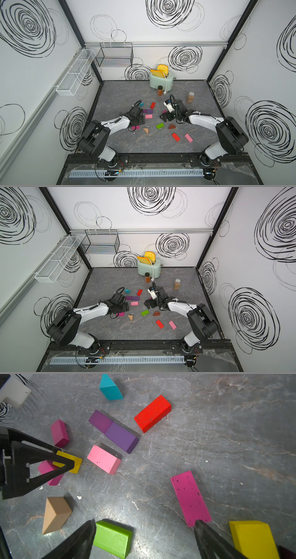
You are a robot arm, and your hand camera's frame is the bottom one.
**Which way should I jog the tool to line it up with the magenta brick @ (189, 499), left or right?**
right

**Which way should I jog the tool to line it up with the green brick @ (112, 539), left or right?**
left

**How far ahead along the tool axis is the magenta brick @ (189, 499) from the TCP? No need to be exact.**
38 mm

**What depth does the camera see the green brick @ (112, 539) at? No need to be exact.**
151 mm

**Self-check: in my camera frame, up or down to aim at the green brick @ (112, 539)?**
down

